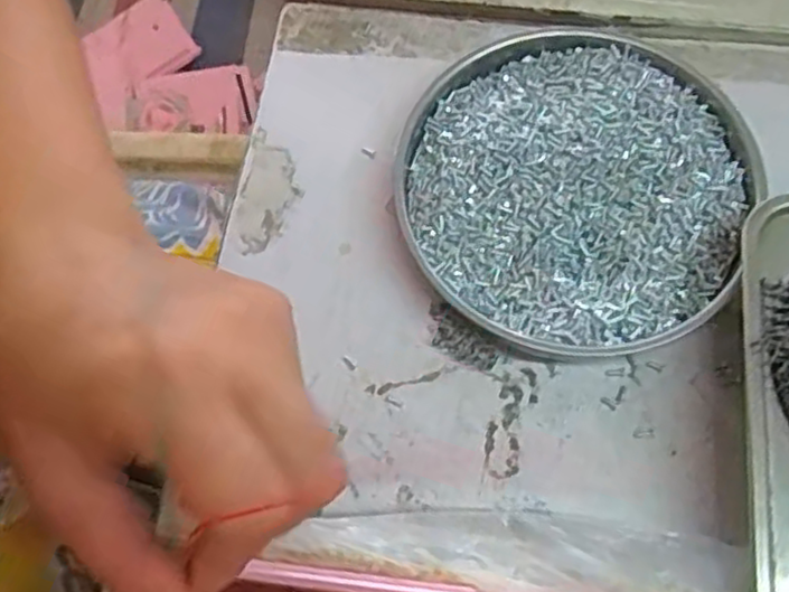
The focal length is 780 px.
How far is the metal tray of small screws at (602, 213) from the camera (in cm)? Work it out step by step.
Edge pixels: (394, 192), (767, 192)
Actual span ≈ 14.6 cm
Apparent span = 767 - 394 = 373 px
Depth = focal length × actual span / apparent span = 780 × 14.6 / 373 = 30.5 cm
